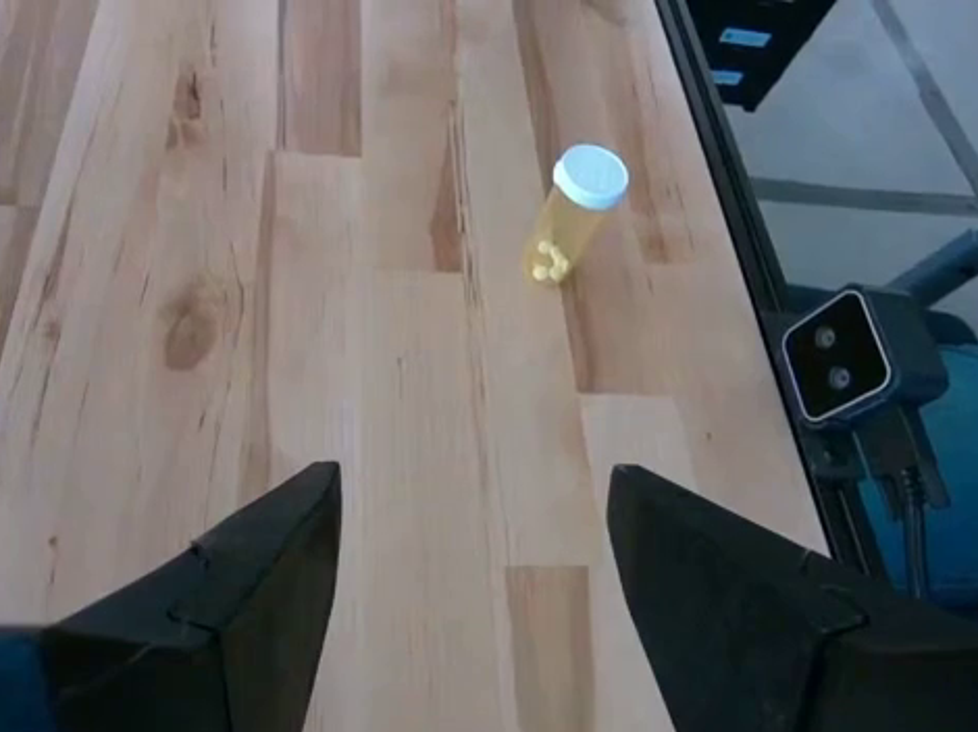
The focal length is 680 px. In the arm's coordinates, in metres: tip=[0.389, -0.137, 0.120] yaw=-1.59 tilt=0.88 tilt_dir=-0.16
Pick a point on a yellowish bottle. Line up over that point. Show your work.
Yellowish bottle: at (592, 175)
Going straight down, the gripper lands at: (394, 631)
Offset right in the picture ~ 0.063 m
Offset up in the picture ~ 0.151 m
Picture right, in the arm's axes = (cos(yaw), sin(yaw)) = (cos(-1.59), sin(-1.59)) = (-0.019, -1.000)
Picture up, in the arm's axes = (-sin(yaw), cos(yaw)) = (1.000, -0.019)
Move = offset right * picture right + offset up * picture up = 0.063 * (-0.019, -1.000) + 0.151 * (1.000, -0.019) = (0.150, -0.066) m
Goal = tip + move = (0.389, -0.137) + (0.150, -0.066) = (0.539, -0.203) m
Distance to move = sqrt(0.150**2 + (-0.066)**2) = 0.164 m
Already lined up (within 0.02 m)? 0.164 >= 0.02, so no
